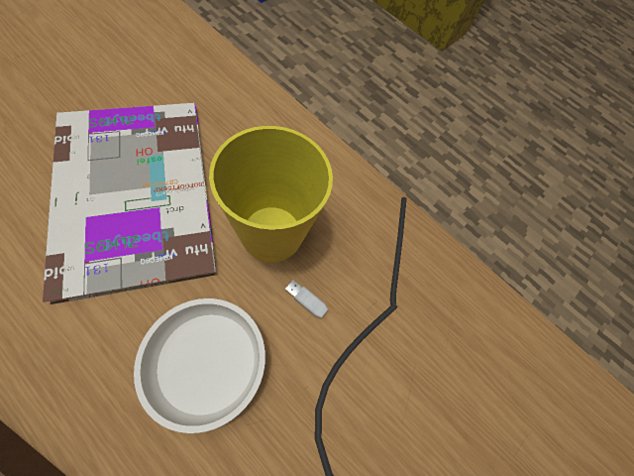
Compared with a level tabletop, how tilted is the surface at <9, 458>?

90 deg

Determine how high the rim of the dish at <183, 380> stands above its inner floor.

2cm

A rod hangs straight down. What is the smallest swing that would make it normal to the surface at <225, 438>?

0 deg

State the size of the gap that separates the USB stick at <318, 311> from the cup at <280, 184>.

2cm

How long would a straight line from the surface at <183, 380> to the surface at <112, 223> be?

16cm

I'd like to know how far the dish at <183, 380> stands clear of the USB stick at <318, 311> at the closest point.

5cm

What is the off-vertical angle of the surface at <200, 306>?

12 deg

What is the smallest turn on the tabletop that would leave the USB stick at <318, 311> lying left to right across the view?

39 deg

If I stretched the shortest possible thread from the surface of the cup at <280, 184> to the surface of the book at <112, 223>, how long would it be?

3cm

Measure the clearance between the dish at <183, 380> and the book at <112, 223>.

3cm

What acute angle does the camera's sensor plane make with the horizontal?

24 deg

